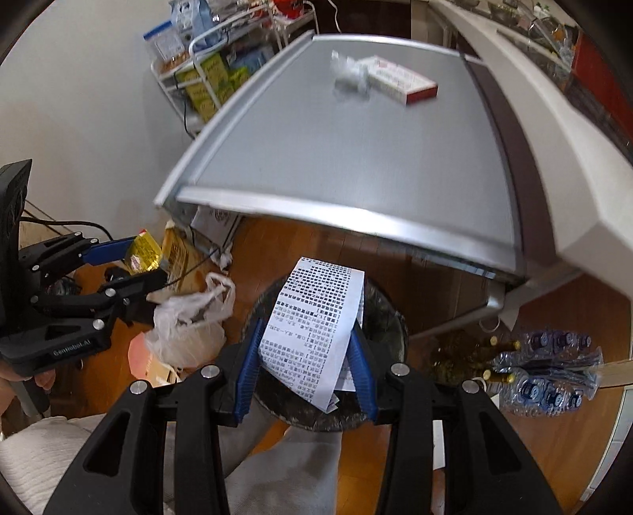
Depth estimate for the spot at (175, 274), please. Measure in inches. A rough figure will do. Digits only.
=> 30
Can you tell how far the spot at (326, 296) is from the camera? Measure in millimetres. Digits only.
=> 115
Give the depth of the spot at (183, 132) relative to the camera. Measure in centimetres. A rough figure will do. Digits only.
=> 68
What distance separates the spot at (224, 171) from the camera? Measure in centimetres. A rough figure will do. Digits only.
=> 25
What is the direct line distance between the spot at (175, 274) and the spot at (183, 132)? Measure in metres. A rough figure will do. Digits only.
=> 0.50
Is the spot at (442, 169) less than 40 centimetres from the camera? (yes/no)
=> yes
